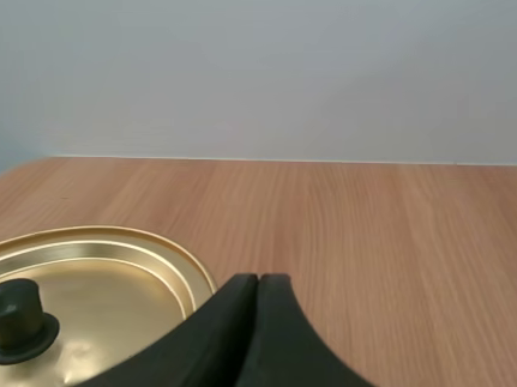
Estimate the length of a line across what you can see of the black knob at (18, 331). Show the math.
Actual size: about 3.2 cm
Edges: (1, 283), (28, 359)
Apparent size = sqrt((28 - 1)^2 + (359 - 283)^2) = 81 px
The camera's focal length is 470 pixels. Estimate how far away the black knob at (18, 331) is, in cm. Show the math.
Depth = focal length * actual size / apparent size = 470 * 3.2 / 81 = 18.6 cm
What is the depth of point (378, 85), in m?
0.46
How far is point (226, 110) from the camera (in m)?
0.48
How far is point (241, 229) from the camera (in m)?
0.40
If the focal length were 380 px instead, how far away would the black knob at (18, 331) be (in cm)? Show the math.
Depth = focal length * actual size / apparent size = 380 * 3.2 / 81 = 15.0 cm
